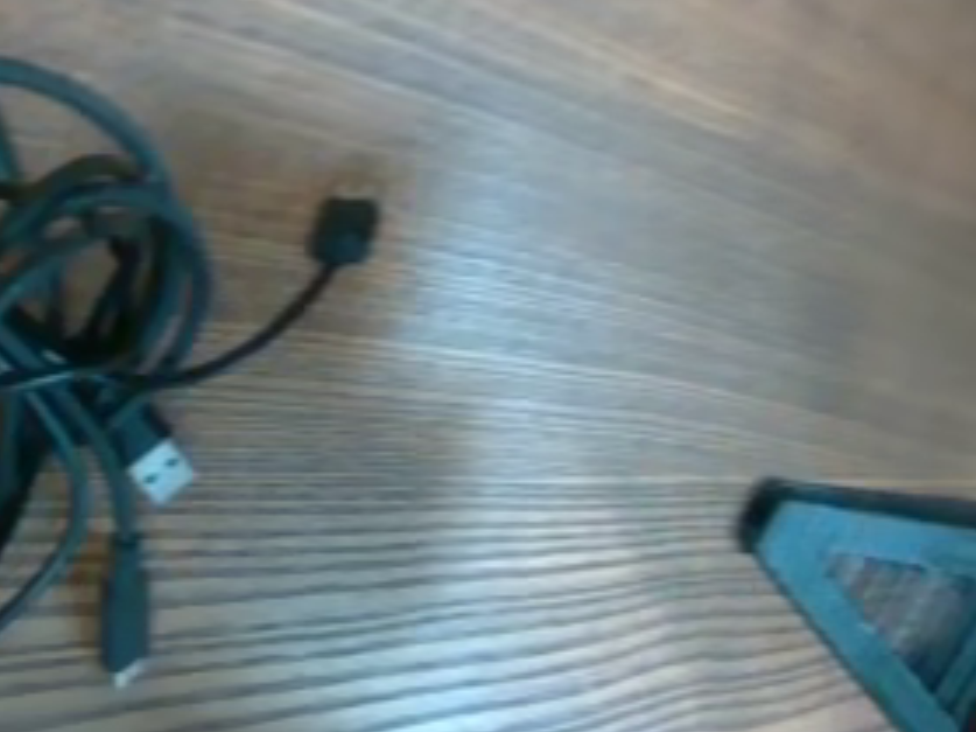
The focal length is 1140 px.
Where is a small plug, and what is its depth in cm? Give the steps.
Position in the image: (124, 618)
Opposite edges: (125, 534), (125, 684)
Apparent size = 684 - 534 = 150 px
Actual size ≈ 3.6 cm
Distance = focal length · actual size / apparent size = 1140 · 3.6 / 150 = 27.4 cm
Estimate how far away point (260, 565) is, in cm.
28.6
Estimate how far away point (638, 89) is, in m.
0.345
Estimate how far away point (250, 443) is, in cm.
27.7
